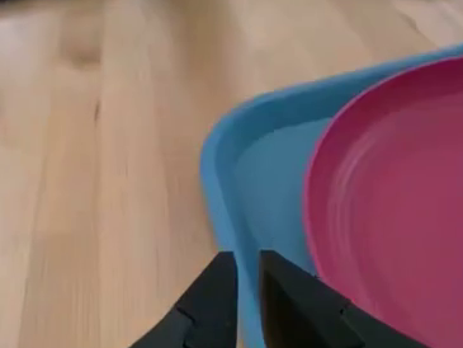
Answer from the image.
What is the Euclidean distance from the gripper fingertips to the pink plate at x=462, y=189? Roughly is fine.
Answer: Roughly 7 in
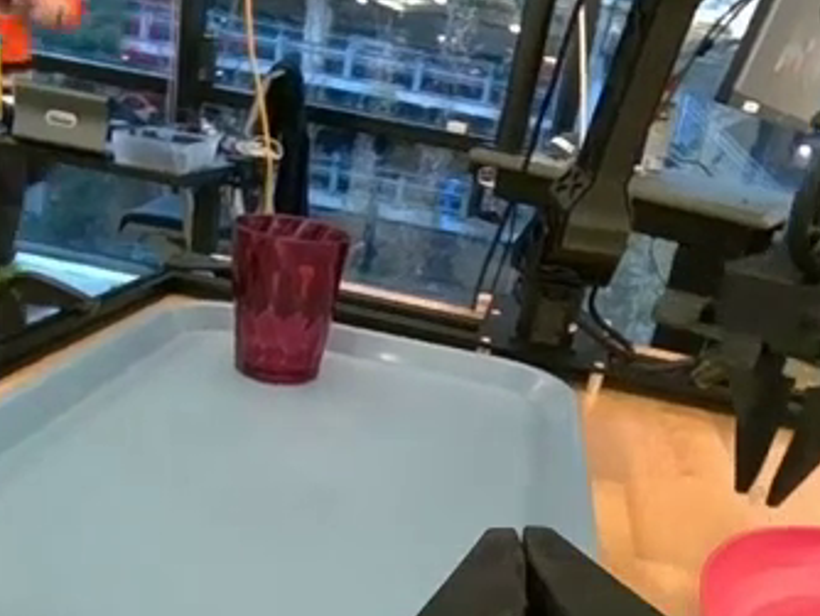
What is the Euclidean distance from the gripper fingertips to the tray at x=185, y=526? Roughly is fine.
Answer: Roughly 14 in
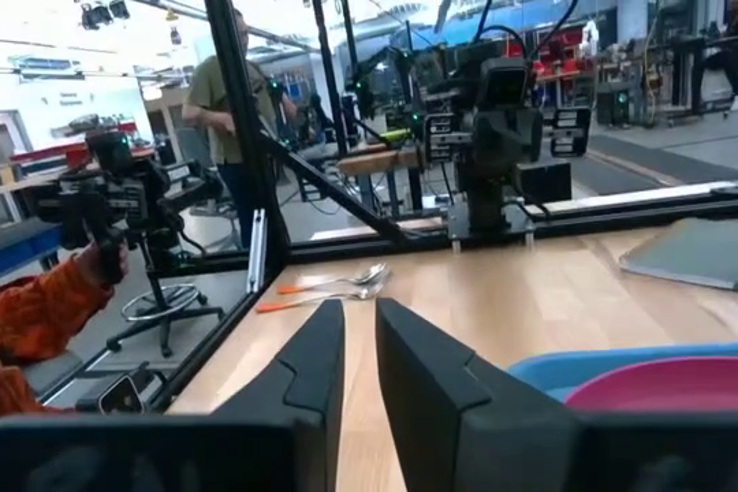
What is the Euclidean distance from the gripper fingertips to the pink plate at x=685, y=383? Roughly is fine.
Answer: Roughly 12 in
